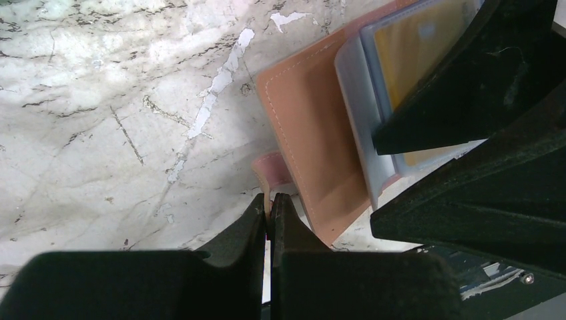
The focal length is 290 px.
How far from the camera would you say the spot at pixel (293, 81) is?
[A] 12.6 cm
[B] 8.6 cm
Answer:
A
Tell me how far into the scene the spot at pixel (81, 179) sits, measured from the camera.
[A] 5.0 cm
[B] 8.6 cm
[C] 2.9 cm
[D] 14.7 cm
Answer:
D
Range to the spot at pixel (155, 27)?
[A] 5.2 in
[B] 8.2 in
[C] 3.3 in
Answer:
A
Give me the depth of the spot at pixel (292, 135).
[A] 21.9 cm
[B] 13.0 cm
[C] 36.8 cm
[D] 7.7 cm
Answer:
B
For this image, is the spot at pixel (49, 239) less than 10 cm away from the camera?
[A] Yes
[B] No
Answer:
B
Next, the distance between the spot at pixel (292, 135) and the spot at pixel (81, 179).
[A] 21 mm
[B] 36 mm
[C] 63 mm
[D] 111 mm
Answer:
D
